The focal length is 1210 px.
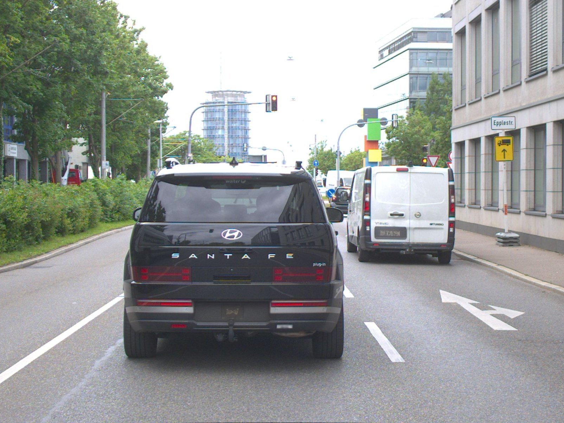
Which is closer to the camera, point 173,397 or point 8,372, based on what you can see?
point 173,397

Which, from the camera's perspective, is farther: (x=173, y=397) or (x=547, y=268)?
(x=547, y=268)

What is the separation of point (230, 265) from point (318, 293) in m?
0.73

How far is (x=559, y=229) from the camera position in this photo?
26351 millimetres

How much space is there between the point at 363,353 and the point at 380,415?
2966 millimetres

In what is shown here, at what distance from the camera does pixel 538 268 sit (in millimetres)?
22011

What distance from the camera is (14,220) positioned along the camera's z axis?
25.7m

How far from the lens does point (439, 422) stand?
7950mm

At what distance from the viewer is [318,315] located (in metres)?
9.34

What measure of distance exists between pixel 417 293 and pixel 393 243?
5.78 meters

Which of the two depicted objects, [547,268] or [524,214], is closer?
[547,268]

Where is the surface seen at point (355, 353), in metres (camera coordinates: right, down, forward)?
(0.68, 1.31, 11.19)

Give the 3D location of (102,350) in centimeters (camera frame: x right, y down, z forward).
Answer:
(-170, 131, 1142)

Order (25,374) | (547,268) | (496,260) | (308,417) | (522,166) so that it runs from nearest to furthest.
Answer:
(308,417), (25,374), (547,268), (496,260), (522,166)

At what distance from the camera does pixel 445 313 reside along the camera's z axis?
48.5 feet

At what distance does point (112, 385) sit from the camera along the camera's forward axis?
9.28m

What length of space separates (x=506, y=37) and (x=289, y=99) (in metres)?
33.5

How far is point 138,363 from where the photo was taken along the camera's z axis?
10.0 meters

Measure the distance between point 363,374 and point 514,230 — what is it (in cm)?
2205

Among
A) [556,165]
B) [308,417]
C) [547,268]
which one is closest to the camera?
[308,417]

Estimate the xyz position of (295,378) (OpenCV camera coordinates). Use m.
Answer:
(0.11, 1.35, 9.84)

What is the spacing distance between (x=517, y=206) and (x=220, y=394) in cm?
2336

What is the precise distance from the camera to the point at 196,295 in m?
9.26
